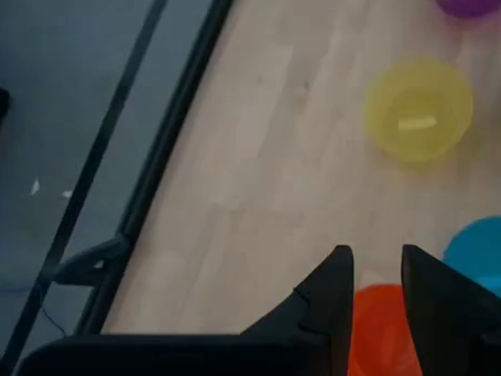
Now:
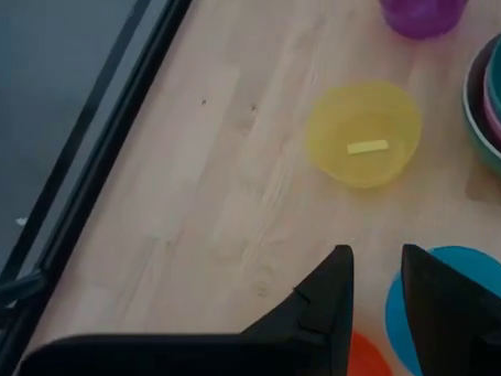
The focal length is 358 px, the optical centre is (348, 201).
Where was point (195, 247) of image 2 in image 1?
[258, 216]
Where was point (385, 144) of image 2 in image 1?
[434, 120]
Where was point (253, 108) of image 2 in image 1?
[307, 86]
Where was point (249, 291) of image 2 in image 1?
[310, 255]
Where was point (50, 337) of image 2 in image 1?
[133, 294]
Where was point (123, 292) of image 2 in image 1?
[195, 256]
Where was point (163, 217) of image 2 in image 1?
[227, 188]
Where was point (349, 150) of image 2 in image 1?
[400, 126]
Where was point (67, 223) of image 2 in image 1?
[141, 193]
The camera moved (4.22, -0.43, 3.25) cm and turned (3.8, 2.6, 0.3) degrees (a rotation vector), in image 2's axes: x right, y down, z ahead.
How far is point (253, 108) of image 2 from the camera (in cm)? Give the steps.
Same point in image 1: (307, 86)
Lens distortion: small
With the camera's turn undone = (307, 86) rotated by (-3.8, -2.6, -0.3) degrees = (291, 111)
Parallax in x = 291 − 253 = 38 px
Pixels from centre = 291 − 348 = -57 px
Depth = (focal length × move right − pixels from centre × move ahead) / parallax = (358 × 4.22 − (-57) × 3.25) / 38 = (1510.76 − (-185.25)) / 38 = 1696.01 / 38 = 44.6 cm
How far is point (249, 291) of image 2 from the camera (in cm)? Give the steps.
Same point in image 1: (310, 255)
Lens distortion: small
With the camera's turn undone = (310, 255) rotated by (-3.8, -2.6, -0.3) degrees = (293, 280)
Parallax in x = 293 − 249 = 44 px
Pixels from centre = 293 − 348 = -55 px
Depth = (focal length × move right − pixels from centre × move ahead) / parallax = (358 × 4.22 − (-55) × 3.25) / 44 = (1510.76 − (-178.75)) / 44 = 1689.51 / 44 = 38.4 cm
